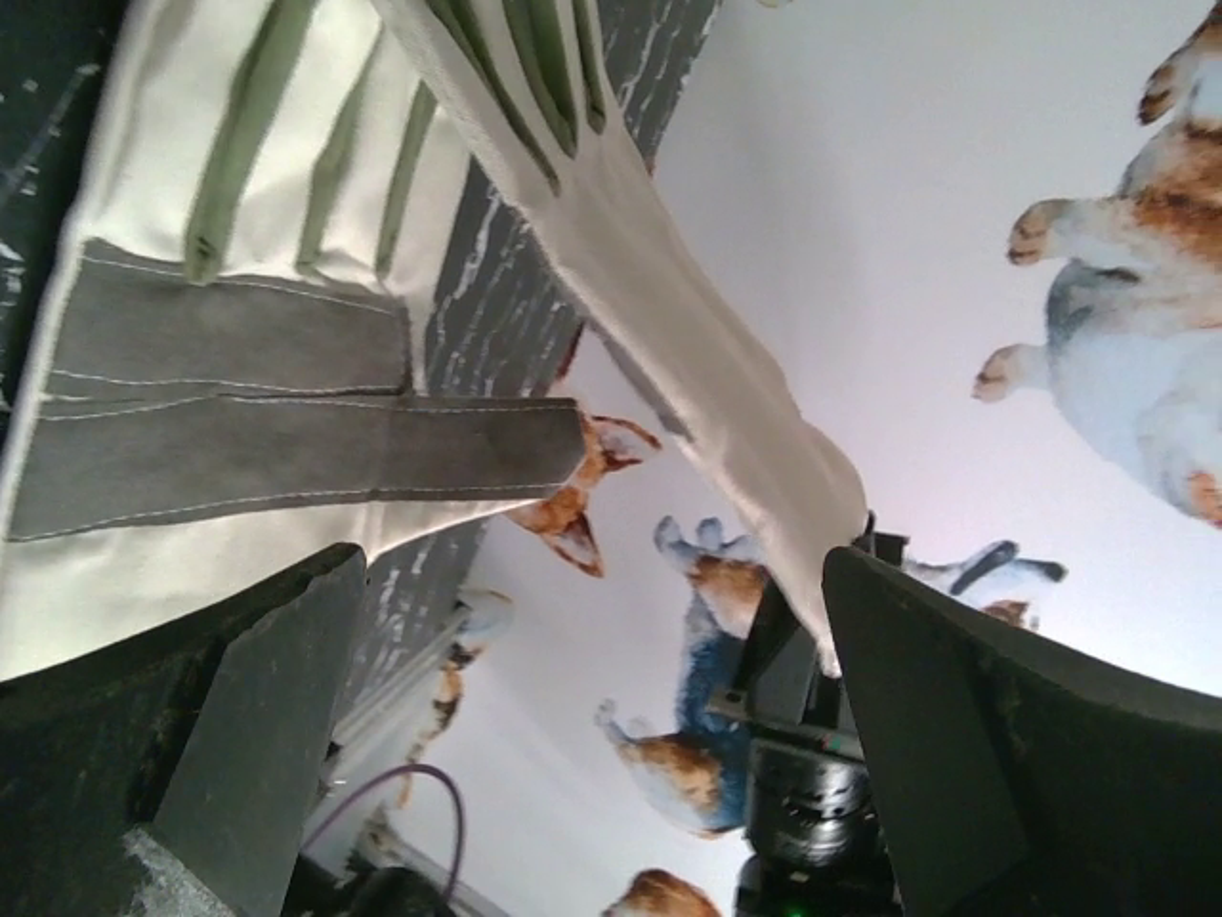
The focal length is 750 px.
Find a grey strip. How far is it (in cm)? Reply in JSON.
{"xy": [138, 463], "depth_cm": 20.1}
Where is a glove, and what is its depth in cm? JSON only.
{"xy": [222, 419], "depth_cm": 21.7}
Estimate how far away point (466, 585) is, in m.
0.729
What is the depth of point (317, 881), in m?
0.454
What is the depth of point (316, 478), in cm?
24.7
